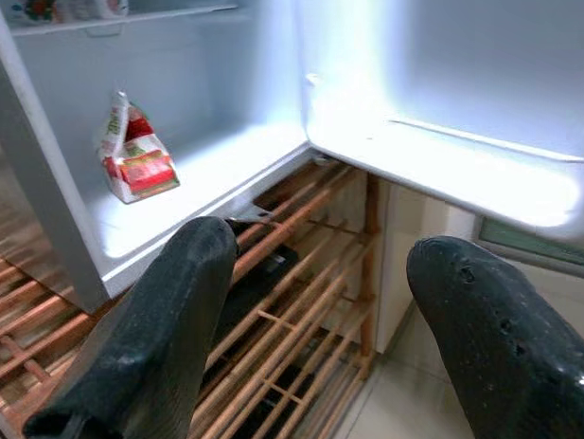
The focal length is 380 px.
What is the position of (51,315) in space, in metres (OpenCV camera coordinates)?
(-0.216, 0.086, 0.345)

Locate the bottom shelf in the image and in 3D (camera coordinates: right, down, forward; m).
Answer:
(208,174), at (-0.104, -0.056, 0.481)

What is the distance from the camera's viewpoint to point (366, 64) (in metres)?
0.424

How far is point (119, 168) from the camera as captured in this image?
0.406m

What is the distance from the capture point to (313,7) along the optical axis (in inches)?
16.10

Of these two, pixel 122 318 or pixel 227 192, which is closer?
pixel 122 318

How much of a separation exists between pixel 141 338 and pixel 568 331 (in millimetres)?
66

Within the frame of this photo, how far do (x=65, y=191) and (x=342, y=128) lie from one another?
32.3 centimetres

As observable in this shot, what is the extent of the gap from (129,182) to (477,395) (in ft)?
1.334

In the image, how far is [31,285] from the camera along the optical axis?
0.366 metres

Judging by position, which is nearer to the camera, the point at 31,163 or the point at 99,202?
the point at 31,163

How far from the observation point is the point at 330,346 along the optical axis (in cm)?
80.6

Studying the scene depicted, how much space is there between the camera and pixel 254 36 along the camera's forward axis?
520mm

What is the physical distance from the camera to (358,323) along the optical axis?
807 mm

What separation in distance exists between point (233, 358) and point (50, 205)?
1.036 feet

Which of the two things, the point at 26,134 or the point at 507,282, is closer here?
the point at 507,282

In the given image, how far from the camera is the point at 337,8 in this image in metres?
0.399

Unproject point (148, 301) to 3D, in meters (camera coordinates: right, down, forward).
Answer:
(-0.024, 0.014, 0.064)
